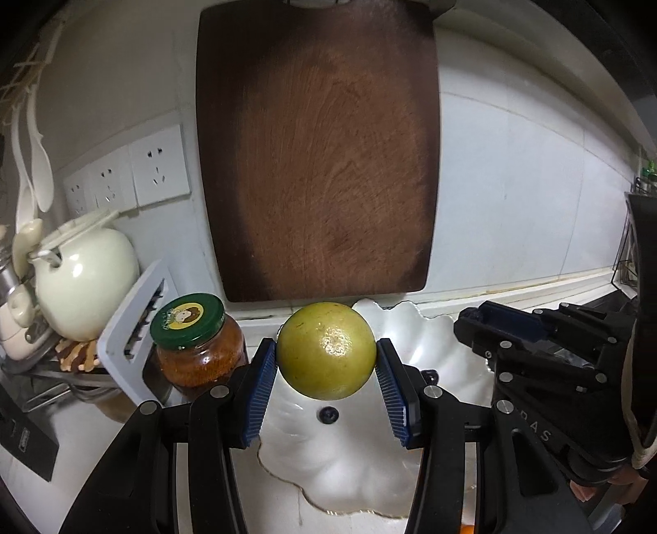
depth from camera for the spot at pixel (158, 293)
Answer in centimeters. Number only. 27.5
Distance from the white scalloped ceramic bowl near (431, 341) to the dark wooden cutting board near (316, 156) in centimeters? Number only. 27.8
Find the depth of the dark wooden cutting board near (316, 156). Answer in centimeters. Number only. 24.1
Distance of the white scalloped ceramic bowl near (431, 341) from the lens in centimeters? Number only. 32.3
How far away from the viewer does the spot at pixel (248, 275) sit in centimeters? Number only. 30.4
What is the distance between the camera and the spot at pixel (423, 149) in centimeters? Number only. 23.9
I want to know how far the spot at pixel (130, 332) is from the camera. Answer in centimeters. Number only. 19.1
